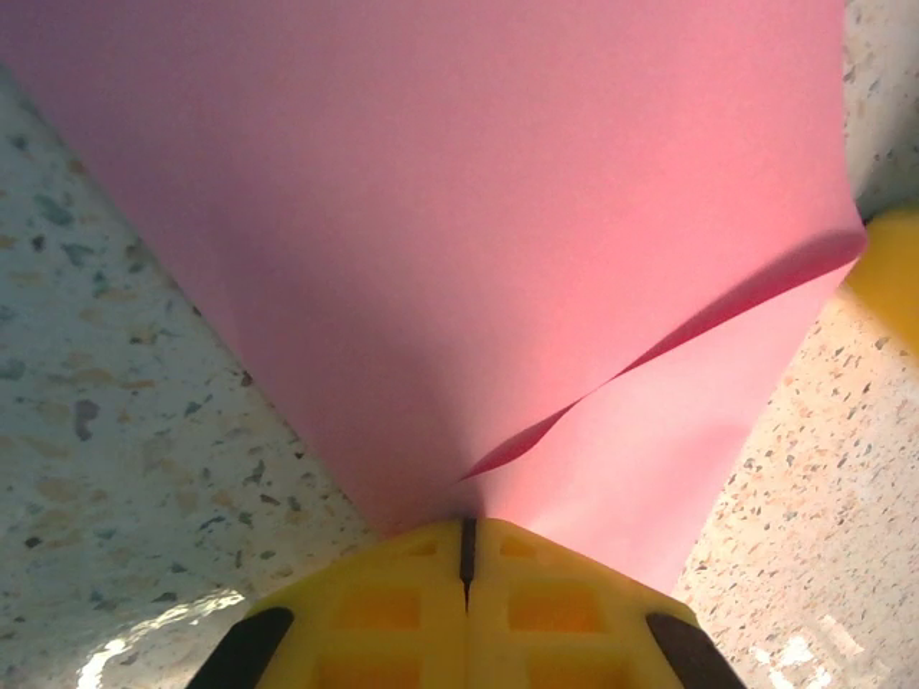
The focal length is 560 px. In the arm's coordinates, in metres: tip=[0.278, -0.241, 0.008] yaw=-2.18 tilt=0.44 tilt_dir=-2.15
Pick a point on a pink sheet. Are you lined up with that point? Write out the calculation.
Pink sheet: pixel (519, 247)
Going straight down, the gripper lands at: (464, 544)
Gap right in the picture: about 0.008 m
Gap up in the picture: about 0.050 m
Picture right, in the arm's axes = (cos(yaw), sin(yaw)) = (cos(-2.18), sin(-2.18)) = (-0.572, -0.820)
Picture up, in the arm's axes = (-sin(yaw), cos(yaw)) = (0.820, -0.572)
Move = gap right * picture right + gap up * picture up = 0.008 * (-0.572, -0.820) + 0.050 * (0.820, -0.572) = (0.036, -0.035) m
New position = tip + move = (0.278, -0.241) + (0.036, -0.035) = (0.314, -0.276) m
Distance to move = sqrt(0.036^2 + (-0.035)^2) = 0.050 m
Lined up (within 0.02 m)? 0.050 >= 0.02, so no
